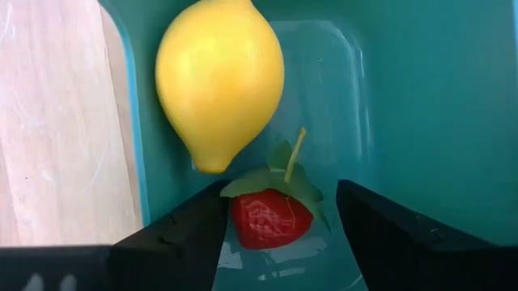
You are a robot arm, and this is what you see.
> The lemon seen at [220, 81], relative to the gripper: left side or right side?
left
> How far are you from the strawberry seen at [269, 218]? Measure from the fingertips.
1.8 centimeters
